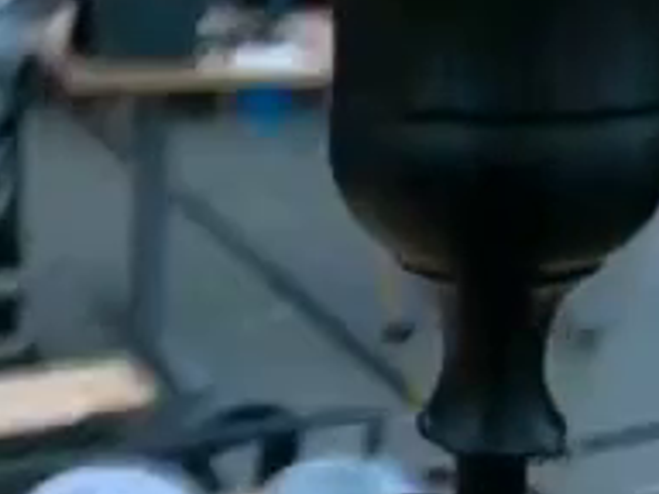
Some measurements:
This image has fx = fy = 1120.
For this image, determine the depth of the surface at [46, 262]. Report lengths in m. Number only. 3.30
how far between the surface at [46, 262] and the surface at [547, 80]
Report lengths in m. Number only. 3.32
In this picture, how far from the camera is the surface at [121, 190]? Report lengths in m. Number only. 3.99
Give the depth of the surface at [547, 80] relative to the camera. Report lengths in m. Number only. 0.08
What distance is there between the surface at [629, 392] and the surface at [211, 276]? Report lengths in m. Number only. 1.30
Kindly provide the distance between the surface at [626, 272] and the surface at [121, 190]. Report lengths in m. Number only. 1.78
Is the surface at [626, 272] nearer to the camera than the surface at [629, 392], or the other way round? surface at [629, 392]
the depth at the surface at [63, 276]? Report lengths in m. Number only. 3.20
